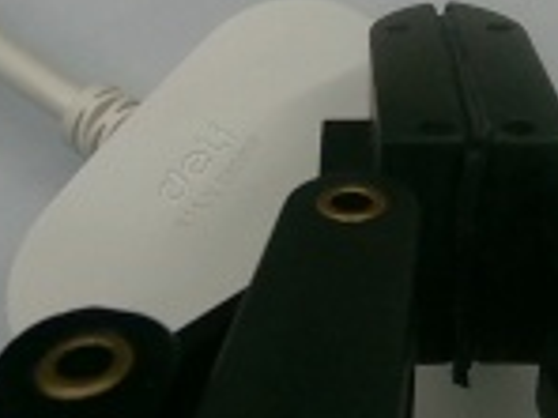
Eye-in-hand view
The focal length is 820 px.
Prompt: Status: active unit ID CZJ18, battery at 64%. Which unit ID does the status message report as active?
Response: CZJ18

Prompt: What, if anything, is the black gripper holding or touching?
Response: Possibly the white corded object

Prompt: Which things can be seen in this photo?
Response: A white rounded device with a cord and black gripper parts with brass-coloured rings are in view, on a pale surface.

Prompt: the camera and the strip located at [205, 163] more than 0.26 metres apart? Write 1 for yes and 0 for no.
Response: 0

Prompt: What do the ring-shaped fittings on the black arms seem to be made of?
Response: They seem to be made of a brass-coloured metal.

